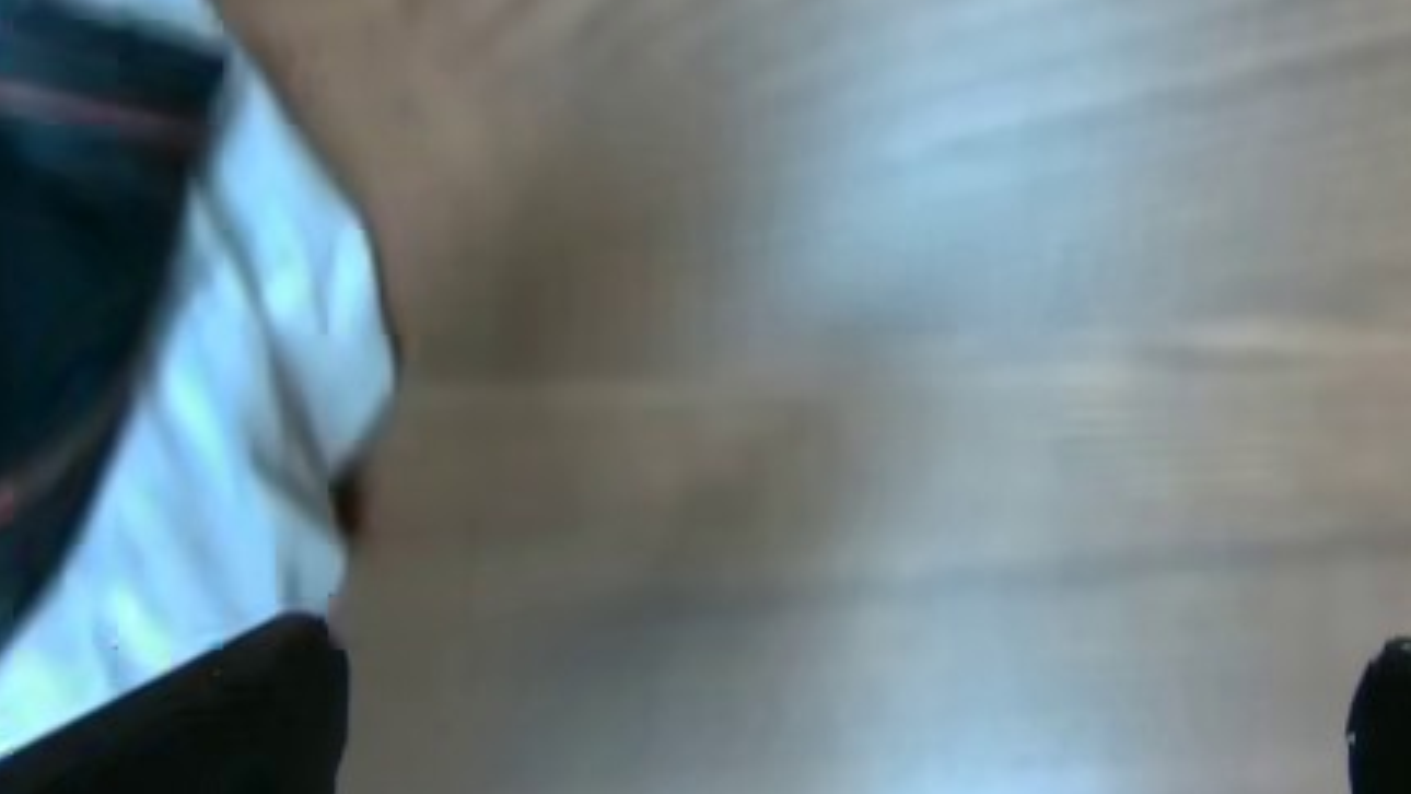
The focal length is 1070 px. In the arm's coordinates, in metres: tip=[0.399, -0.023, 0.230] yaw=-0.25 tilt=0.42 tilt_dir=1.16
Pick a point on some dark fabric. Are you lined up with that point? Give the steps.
Dark fabric: pixel (4, 113)
Where the gripper would land: (798, 373)
Error right in the picture ~ -0.161 m
Error up in the picture ~ 0.063 m
Picture right, in the arm's axes = (cos(yaw), sin(yaw)) = (cos(-0.25), sin(-0.25)) = (0.969, -0.247)
Picture up, in the arm's axes = (-sin(yaw), cos(yaw)) = (0.247, 0.969)
Move = error right * picture right + error up * picture up = -0.161 * (0.969, -0.247) + 0.063 * (0.247, 0.969) = (-0.140, 0.101) m
Goal = tip + move = (0.399, -0.023) + (-0.140, 0.101) = (0.259, 0.078) m
Length of the move = sqrt((-0.140)**2 + 0.101**2) = 0.173 m
Lined up (within 0.02 m)? 0.173 >= 0.02, so no
